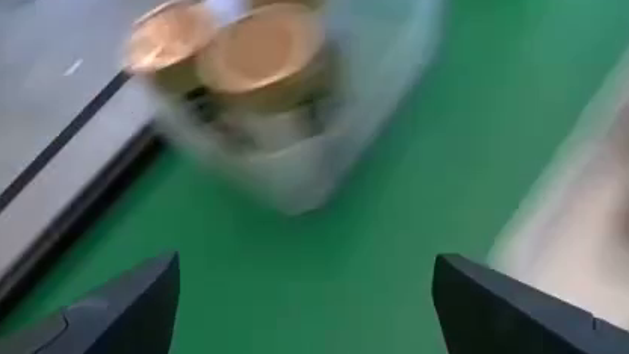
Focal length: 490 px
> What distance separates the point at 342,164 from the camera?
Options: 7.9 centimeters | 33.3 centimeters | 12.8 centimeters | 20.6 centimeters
33.3 centimeters
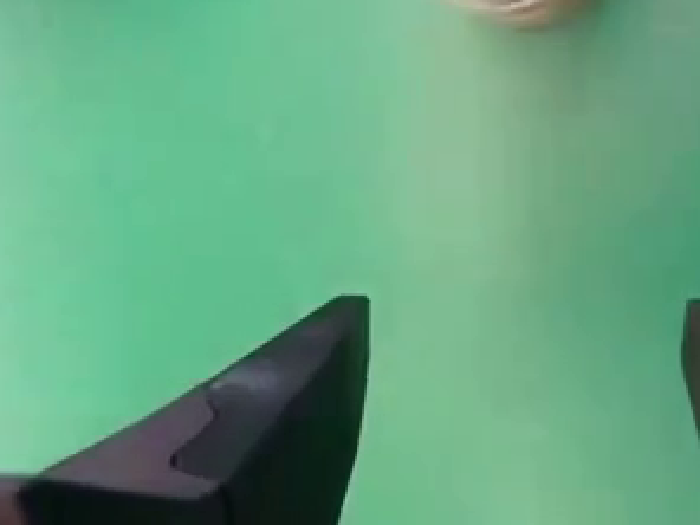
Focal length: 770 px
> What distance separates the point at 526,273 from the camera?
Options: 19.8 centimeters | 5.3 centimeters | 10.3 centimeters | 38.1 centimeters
19.8 centimeters
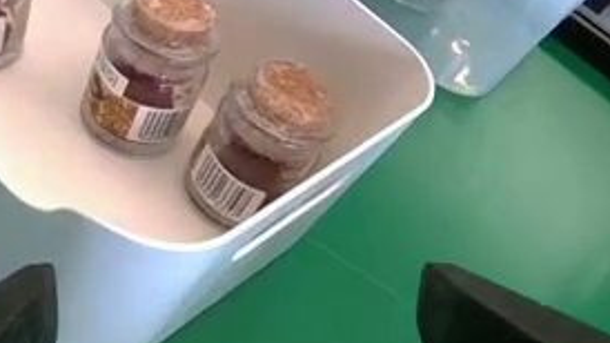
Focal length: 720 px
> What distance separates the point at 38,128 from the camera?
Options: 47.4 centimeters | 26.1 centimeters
26.1 centimeters
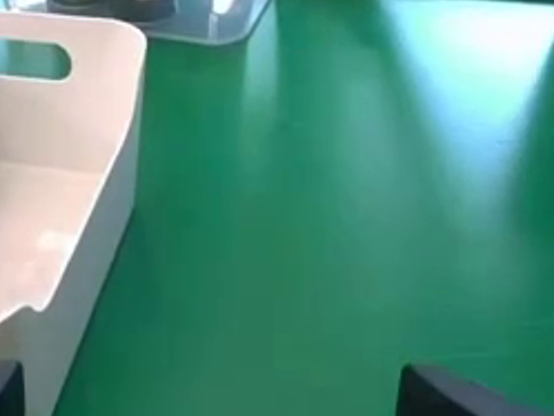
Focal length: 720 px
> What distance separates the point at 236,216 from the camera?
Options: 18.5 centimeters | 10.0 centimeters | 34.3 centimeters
34.3 centimeters
